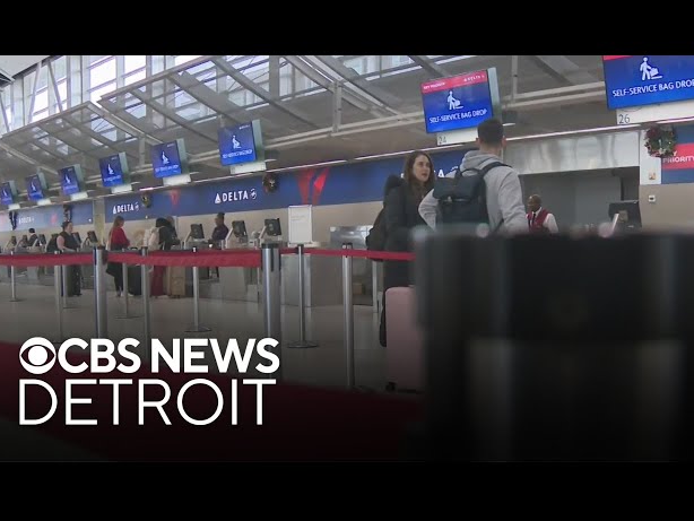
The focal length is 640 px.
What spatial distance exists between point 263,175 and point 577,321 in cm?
1372

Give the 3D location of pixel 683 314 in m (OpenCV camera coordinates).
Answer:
(0.64, 0.10, 1.22)

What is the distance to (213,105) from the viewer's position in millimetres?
12346

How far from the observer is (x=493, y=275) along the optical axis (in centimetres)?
123

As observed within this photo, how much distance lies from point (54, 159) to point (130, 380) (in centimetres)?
1829

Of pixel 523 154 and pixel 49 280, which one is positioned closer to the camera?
pixel 523 154

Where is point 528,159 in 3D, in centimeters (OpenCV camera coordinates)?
(280, -155, 995)

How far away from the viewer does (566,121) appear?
29.1ft

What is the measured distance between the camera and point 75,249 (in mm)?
12402

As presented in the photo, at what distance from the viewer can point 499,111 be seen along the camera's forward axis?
8.08 m

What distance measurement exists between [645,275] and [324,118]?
35.0ft

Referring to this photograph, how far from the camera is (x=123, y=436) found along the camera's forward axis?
8.28 ft

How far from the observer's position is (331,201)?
1319cm

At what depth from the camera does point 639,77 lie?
6757 millimetres

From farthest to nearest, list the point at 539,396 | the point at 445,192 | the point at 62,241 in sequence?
the point at 62,241 → the point at 445,192 → the point at 539,396

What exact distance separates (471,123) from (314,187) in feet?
18.7

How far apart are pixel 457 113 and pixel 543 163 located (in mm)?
2032

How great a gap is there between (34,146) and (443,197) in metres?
18.2

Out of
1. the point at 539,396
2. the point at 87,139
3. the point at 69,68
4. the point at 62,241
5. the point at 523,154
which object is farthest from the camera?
the point at 69,68

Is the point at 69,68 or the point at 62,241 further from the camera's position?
the point at 69,68

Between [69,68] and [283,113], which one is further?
[69,68]

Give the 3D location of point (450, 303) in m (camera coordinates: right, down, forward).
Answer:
(0.20, 0.08, 1.24)

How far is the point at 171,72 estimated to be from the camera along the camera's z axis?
11833mm
